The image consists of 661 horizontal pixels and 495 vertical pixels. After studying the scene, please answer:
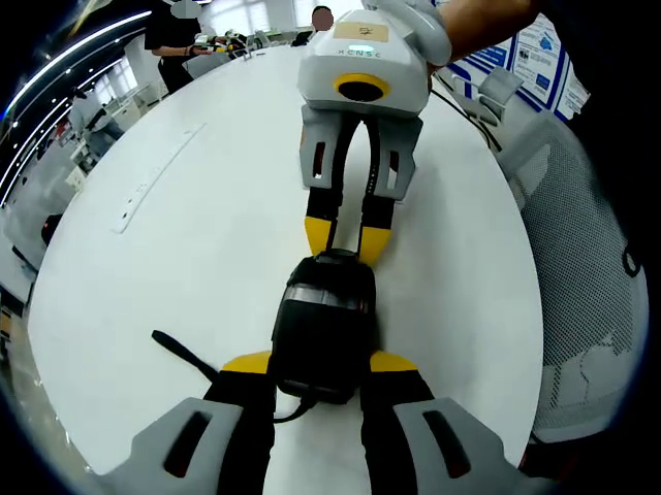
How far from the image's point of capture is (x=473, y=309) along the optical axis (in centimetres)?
17.3

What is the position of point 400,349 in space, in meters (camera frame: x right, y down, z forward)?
(0.063, 0.083, 0.164)

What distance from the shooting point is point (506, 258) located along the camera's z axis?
195 millimetres

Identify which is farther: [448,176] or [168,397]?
[448,176]

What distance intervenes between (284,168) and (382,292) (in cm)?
19.9

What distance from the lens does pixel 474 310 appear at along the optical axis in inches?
6.79

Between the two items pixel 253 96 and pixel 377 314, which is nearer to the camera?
pixel 377 314

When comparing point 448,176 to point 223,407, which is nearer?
point 223,407

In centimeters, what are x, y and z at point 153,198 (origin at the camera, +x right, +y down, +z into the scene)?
(-28.7, -8.9, 27.3)

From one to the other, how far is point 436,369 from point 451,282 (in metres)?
0.086

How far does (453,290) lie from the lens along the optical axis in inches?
7.25

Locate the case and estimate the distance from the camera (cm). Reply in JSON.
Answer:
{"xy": [322, 335], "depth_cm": 8.6}

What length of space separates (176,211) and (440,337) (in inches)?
13.74

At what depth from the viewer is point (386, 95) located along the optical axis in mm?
86

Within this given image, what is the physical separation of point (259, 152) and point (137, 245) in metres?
0.232

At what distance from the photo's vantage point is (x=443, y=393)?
0.461 ft

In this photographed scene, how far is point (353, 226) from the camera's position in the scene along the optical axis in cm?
22.1

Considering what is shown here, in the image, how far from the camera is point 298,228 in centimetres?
22.4
